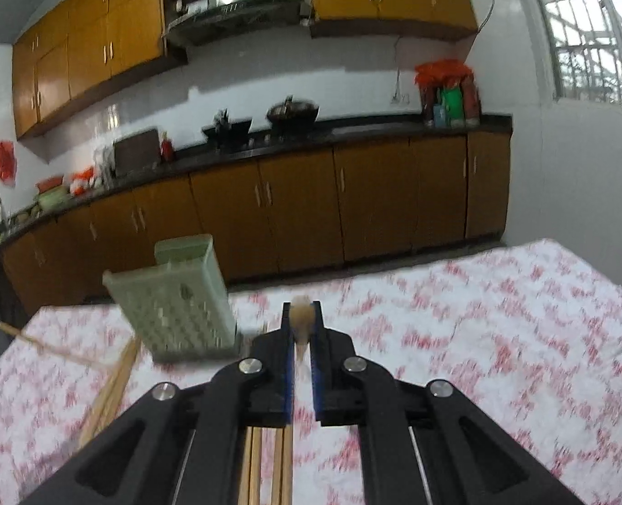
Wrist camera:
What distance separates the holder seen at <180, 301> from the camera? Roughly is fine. 0.3 metres
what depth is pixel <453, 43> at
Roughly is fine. 1.5 metres
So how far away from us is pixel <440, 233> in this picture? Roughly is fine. 1.6 metres
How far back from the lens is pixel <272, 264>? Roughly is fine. 1.6 metres
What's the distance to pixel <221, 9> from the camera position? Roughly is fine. 1.0 metres
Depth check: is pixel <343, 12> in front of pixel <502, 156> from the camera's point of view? yes
